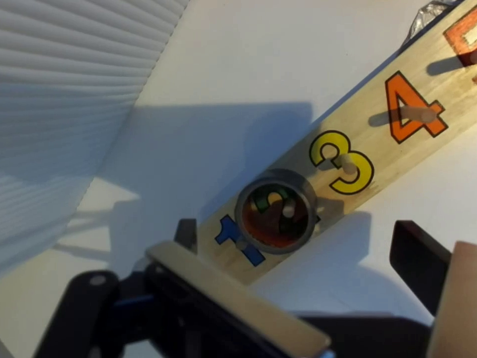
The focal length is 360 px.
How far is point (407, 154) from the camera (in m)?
0.206
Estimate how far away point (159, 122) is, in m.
0.252
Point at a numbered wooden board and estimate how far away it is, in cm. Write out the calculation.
Location: (427, 80)
Endpoints: (379, 72), (436, 150)
Apparent size = √((436 − 379)² + (150 − 72)²) = 97 px
True size ≈ 5.3 cm
Distance = focal length × true size ÷ apparent size = 360 × 5.3 ÷ 97 = 19.7 cm
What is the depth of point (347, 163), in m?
0.215
